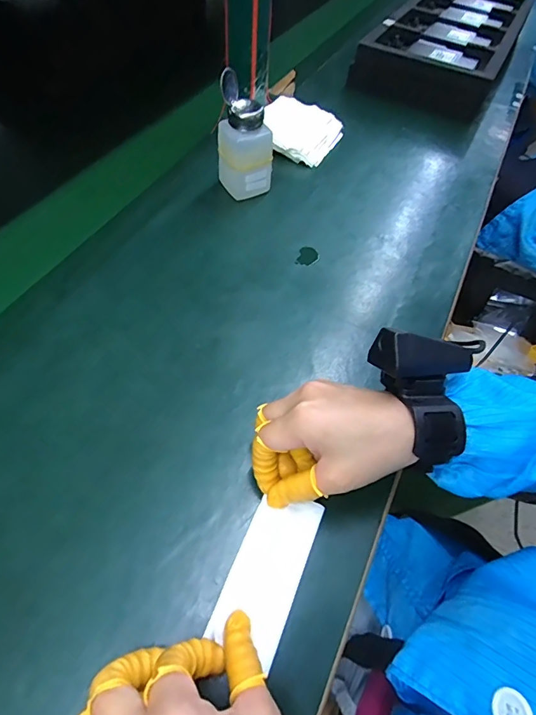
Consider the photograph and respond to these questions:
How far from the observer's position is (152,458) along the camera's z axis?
0.337 meters

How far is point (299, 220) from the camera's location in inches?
19.81

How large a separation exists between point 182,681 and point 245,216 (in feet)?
1.442

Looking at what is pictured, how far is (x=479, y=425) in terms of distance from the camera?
0.918 feet

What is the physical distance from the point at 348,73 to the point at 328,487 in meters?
0.687

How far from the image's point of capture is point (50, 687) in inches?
10.24

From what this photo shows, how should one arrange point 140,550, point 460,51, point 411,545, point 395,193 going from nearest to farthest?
point 140,550
point 411,545
point 395,193
point 460,51

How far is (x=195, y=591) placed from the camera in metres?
0.291

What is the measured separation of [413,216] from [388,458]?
0.364 meters

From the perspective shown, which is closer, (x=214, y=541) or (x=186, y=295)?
(x=214, y=541)

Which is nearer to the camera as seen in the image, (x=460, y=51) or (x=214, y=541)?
(x=214, y=541)

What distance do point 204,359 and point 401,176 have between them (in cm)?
38.2

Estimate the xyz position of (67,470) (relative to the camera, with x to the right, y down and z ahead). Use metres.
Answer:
(-0.154, 0.086, 0.326)

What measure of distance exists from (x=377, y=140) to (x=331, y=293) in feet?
1.035

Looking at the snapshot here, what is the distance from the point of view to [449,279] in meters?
0.456

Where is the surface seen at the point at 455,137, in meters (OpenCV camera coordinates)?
(0.293, -0.344, 0.643)

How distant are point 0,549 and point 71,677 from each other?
95mm

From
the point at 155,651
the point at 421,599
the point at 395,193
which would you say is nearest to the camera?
the point at 155,651

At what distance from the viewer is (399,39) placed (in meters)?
0.680

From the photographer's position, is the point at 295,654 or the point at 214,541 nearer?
the point at 295,654

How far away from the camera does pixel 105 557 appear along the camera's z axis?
0.980 ft

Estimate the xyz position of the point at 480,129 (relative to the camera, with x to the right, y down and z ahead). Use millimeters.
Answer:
(339, -364, 656)

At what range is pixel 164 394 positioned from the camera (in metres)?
0.365
